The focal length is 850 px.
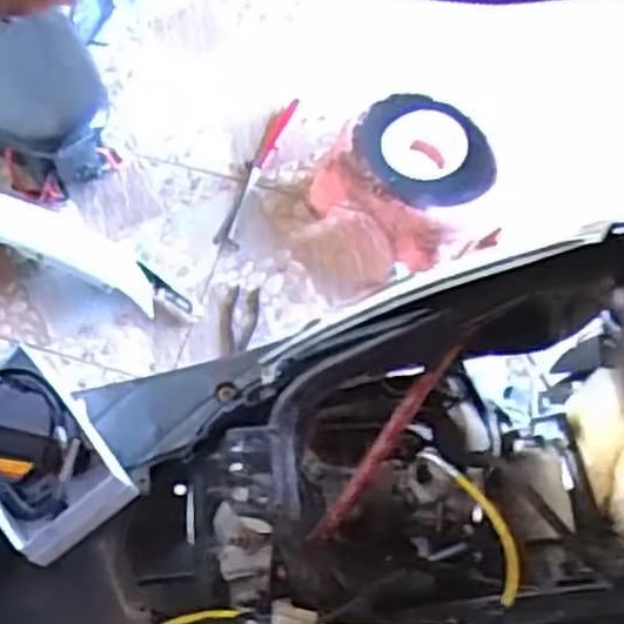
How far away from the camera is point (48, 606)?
892 mm

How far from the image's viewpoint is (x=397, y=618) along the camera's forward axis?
0.685 m

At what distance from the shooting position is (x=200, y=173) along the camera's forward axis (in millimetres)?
1571

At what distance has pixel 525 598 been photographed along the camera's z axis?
61.8cm

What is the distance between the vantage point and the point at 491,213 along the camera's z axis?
1377mm

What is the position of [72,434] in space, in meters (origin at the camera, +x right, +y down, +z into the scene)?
(-0.273, 0.139, 0.930)

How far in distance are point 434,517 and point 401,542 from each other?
0.209 ft

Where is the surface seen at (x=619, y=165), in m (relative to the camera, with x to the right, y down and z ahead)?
(0.306, -0.144, 0.944)

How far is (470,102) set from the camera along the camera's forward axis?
66.05 inches

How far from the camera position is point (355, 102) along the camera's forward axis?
5.352 ft

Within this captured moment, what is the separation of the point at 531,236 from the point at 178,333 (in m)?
0.580

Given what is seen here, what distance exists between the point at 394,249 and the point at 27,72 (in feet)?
2.270

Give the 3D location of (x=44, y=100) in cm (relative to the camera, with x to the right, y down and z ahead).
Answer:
(-48.1, -37.3, 151.4)

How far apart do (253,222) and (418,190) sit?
29.8 cm

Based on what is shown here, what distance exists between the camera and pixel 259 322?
1.420 m

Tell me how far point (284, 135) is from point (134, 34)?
404 millimetres

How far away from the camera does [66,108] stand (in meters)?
1.551
